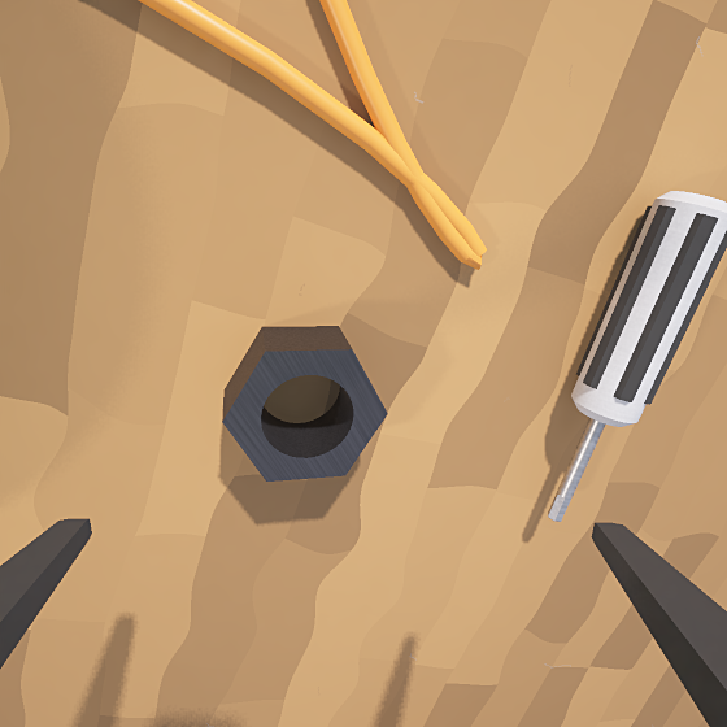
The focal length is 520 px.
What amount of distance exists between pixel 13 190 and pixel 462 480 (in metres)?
0.157

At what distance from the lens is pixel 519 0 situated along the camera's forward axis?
0.428 ft

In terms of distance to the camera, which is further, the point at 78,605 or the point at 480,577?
the point at 480,577

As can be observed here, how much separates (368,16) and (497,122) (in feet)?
0.141

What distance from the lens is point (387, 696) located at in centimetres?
21.8

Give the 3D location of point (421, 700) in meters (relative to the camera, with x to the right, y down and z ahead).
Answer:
(0.025, 0.146, 0.224)

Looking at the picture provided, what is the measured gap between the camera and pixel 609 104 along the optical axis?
0.477ft

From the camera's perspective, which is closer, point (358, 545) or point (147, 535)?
point (147, 535)

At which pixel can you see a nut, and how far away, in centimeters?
(313, 438), 15.2 centimeters

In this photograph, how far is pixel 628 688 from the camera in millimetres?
256

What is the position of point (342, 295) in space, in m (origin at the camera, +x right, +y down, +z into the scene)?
(-0.006, -0.020, 0.149)

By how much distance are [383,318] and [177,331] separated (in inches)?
2.31

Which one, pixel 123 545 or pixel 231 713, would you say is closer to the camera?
pixel 123 545

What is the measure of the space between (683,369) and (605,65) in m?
0.108

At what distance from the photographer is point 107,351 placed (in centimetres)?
14.0

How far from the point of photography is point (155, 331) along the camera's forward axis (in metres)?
0.141

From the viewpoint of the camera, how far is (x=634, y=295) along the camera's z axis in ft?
0.500

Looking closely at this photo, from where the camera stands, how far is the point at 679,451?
202mm

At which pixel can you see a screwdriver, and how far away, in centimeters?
(644, 320), 15.1 centimeters
